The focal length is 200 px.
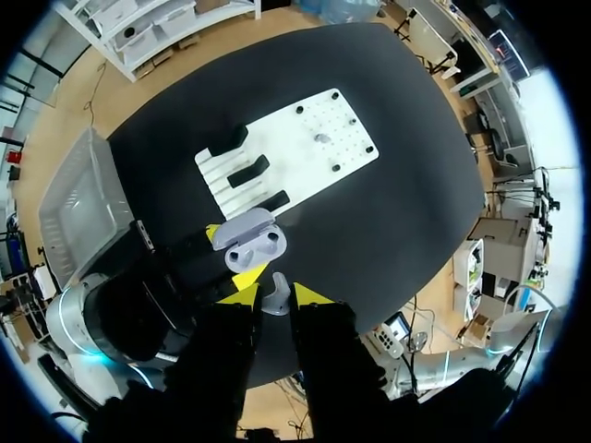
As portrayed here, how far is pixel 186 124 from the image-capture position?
298 mm

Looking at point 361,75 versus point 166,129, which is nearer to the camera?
point 166,129

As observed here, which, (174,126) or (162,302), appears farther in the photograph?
(174,126)

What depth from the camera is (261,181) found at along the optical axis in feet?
1.012

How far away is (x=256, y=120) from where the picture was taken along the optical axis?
1.011ft

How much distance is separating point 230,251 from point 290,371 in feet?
1.237

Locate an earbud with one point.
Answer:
[275, 299]

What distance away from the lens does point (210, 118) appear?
301 mm

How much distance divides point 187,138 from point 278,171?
17.5cm

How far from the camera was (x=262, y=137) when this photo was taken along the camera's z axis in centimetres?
30.5

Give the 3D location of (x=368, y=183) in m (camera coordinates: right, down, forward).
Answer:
(0.156, -0.059, 0.331)

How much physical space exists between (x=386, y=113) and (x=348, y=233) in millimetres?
266

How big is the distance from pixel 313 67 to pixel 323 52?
65 millimetres

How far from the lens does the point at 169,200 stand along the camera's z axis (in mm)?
302

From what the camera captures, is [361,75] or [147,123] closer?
[147,123]

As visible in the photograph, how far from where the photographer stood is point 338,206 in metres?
0.328

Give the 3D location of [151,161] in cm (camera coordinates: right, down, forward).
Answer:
(-24.6, -10.0, 29.5)

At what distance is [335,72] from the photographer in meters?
0.315
